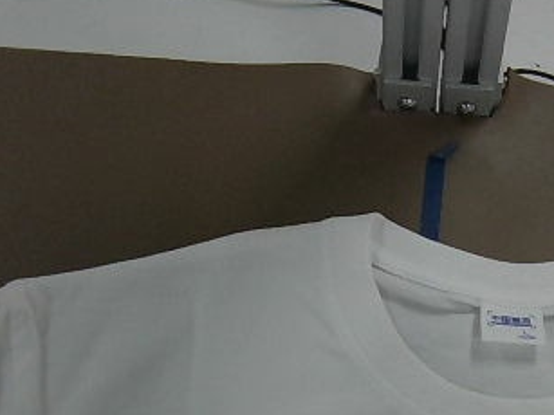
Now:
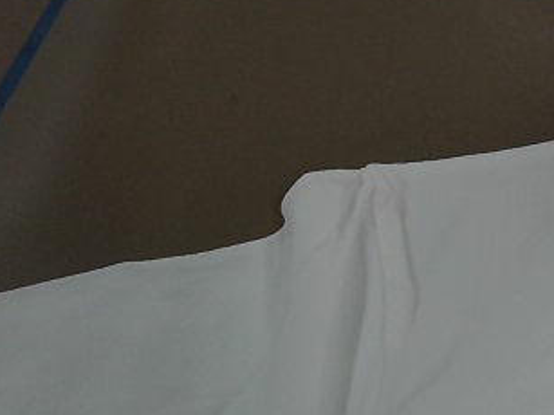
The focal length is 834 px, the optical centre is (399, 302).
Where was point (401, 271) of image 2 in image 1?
[32, 396]
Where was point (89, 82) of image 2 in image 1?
out of view
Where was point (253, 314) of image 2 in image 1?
out of view
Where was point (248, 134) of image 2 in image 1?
out of view
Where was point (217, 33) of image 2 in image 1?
out of view
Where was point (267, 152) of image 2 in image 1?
out of view
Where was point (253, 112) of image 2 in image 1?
out of view
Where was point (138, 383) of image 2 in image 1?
out of view
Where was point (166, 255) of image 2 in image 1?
out of view
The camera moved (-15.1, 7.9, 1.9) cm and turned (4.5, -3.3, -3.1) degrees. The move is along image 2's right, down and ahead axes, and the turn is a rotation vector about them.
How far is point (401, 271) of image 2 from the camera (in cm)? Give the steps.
In image 1: (32, 396)
Lens distortion: small
Corrected for the turn = (32, 396) rotated by (-4.5, 3.3, 3.1) degrees = (78, 441)
Disparity in x = 78 − 401 = -323 px
Pixels from centre = 78 − 399 = -321 px
Depth = (focal length × move right − pixels from centre × move ahead) ÷ disparity = (834 × (-15.1) − (-321) × 1.9) ÷ (-323) = (-12593.4 − (-609.9)) ÷ (-323) = -11983.5 ÷ (-323) = 37.1 cm
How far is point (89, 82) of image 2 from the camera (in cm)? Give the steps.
In image 1: out of view, so can't triangulate
Estimated depth ≈ 44.1 cm
